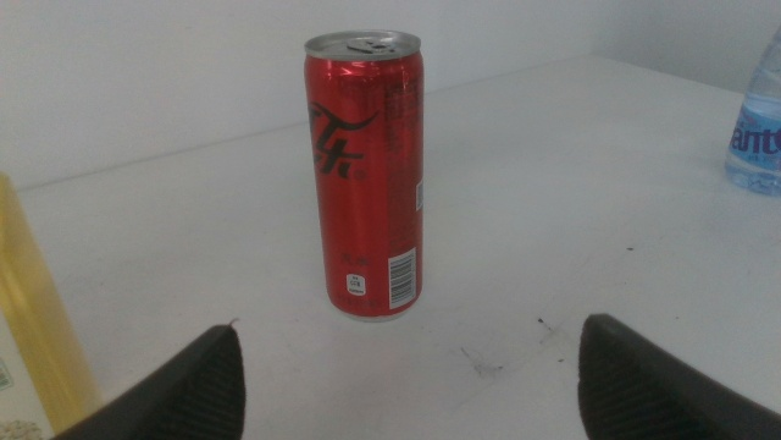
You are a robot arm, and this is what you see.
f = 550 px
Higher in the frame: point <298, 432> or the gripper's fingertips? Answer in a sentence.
The gripper's fingertips are higher in the frame.
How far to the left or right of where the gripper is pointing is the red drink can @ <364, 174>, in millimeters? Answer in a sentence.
The TCP must translate sideways to align with the red drink can @ <364, 174>, by 16 millimeters left.
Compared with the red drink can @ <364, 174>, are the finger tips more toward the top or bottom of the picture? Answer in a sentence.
The finger tips are closer to the bottom edge than the red drink can @ <364, 174>.
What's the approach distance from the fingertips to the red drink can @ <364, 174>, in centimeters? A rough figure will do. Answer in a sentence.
In the pointing direction, the distance still to close between the jaws and the red drink can @ <364, 174> is 15 centimeters.
